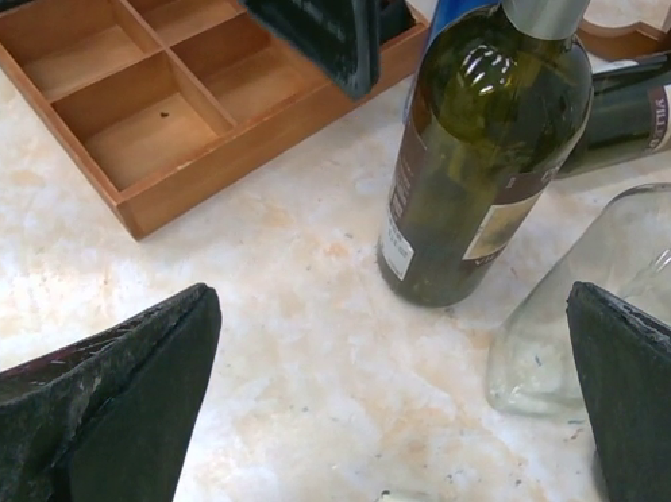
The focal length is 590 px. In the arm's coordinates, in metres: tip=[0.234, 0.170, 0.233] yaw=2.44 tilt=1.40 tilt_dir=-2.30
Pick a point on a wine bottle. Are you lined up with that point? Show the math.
Wine bottle: pixel (502, 88)
Going straight down, the gripper lands at: (331, 443)
Offset right in the picture: about 0.044 m
Offset up in the picture: about 0.096 m
Picture right, in the arm's axes = (cos(yaw), sin(yaw)) = (cos(2.44), sin(2.44)) = (-0.764, 0.645)
Picture up, in the arm's axes = (-sin(yaw), cos(yaw)) = (-0.645, -0.764)
Move = offset right * picture right + offset up * picture up = 0.044 * (-0.764, 0.645) + 0.096 * (-0.645, -0.764) = (-0.096, -0.045) m
Goal = tip + move = (0.234, 0.170) + (-0.096, -0.045) = (0.138, 0.125) m
Length of the move = sqrt((-0.096)^2 + (-0.045)^2) = 0.106 m
Lined up (within 0.02 m)? 0.106 >= 0.02, so no
